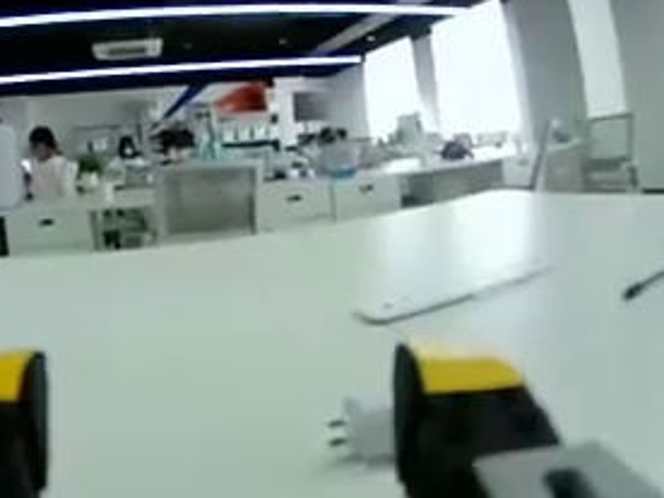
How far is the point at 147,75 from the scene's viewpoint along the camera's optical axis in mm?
4750

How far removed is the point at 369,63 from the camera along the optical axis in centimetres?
564.2

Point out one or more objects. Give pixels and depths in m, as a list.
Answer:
- broad white tabletop (227,359): 0.430 m

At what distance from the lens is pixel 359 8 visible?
5.24 m

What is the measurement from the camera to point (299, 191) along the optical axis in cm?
256.7

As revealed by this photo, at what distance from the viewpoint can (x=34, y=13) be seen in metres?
3.81

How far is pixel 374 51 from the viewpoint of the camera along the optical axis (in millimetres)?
5684

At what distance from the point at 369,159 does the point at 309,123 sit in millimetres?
1904

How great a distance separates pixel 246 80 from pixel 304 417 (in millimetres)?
5276

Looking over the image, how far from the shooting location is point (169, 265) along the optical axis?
32.23 inches

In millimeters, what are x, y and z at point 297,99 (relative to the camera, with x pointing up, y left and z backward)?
(1585, 357, -5257)

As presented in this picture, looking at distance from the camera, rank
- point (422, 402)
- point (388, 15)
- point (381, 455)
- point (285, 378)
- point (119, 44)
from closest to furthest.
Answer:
point (422, 402)
point (381, 455)
point (285, 378)
point (119, 44)
point (388, 15)

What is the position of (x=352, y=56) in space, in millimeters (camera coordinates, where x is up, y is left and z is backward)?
(2184, -284, -5576)

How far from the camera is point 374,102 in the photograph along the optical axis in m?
5.66

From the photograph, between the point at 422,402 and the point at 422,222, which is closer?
the point at 422,402

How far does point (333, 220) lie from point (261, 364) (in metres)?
2.24

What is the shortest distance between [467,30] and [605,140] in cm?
279.2

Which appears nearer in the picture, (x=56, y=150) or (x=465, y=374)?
(x=465, y=374)
